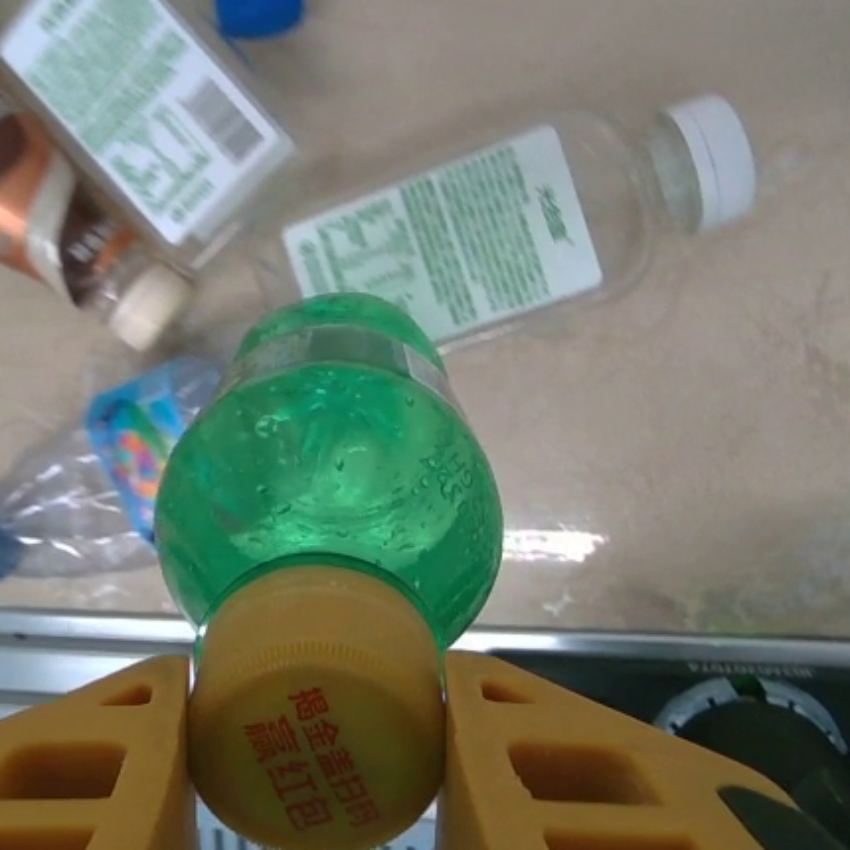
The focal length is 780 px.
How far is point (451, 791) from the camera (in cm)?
7.0
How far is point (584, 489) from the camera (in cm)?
29.9
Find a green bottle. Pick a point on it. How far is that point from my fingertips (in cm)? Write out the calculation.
Where the fingertips would meet: pixel (321, 695), depth ~ 9.4 cm
Green bottle: pixel (331, 528), depth ~ 11.1 cm
Ahead = object depth - fingertip depth = 11.1 - 9.4 = 1.7 cm
Right of the fingertips ~ 0.2 cm
Down from the fingertips ~ -1.8 cm
Straight-line distance = sqrt(ahead**2 + right**2 + down**2) = sqrt(1.7**2 + 0.2**2 + (-1.8)**2) = 2.5 cm
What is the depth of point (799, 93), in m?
0.261
